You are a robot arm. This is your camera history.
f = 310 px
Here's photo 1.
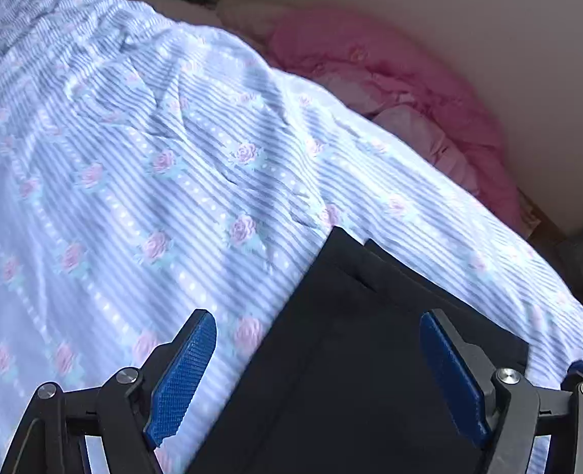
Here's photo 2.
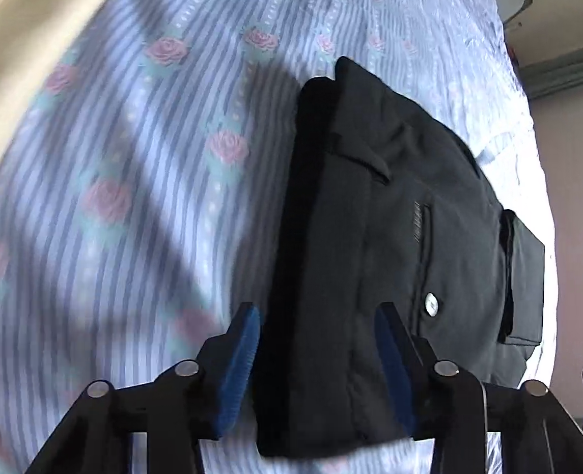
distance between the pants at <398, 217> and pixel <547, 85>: 217.5 centimeters.
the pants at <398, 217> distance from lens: 19.5 centimeters.
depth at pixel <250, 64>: 16.6 centimeters.
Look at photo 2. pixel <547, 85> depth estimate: 133.3 centimeters.
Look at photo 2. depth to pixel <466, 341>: 24.2 centimeters.
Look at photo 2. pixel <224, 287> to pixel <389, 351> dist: 8.1 centimeters.
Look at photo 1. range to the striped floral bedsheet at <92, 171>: 22.1 centimeters.
